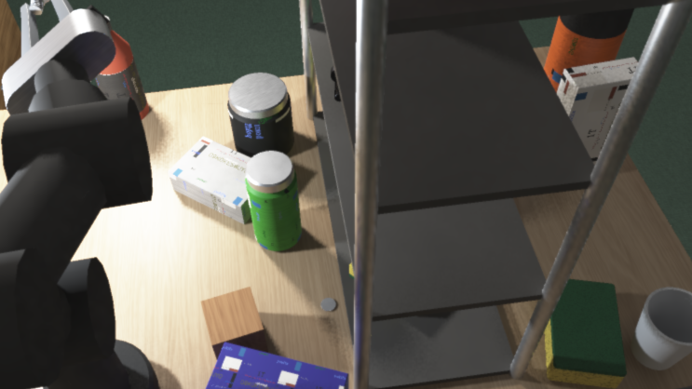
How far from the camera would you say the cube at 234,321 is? Roughly 72.7 cm
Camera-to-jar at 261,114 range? Roughly 87.9 cm
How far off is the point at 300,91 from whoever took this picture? Roughly 105.0 cm
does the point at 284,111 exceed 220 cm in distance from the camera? No
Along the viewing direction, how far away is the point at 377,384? Roughly 73.1 cm
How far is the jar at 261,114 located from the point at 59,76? Roughly 31.6 cm
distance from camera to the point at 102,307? Roughly 59.2 cm
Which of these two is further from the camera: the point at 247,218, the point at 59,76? The point at 247,218
